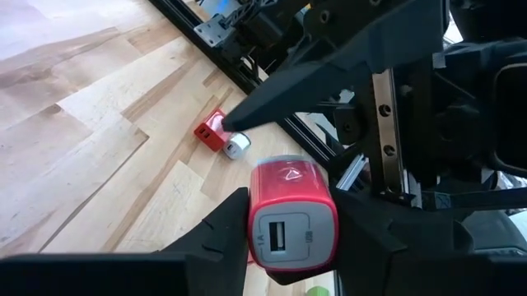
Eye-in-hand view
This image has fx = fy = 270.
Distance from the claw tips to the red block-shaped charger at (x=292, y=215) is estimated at 28 millimetres.
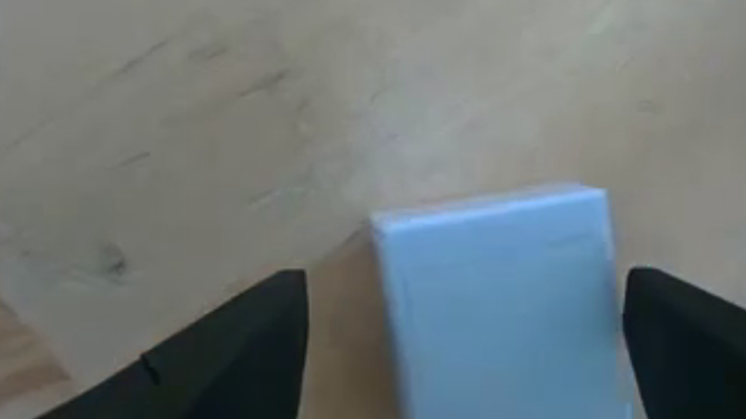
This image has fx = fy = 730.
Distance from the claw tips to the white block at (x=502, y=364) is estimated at 11 millimetres.
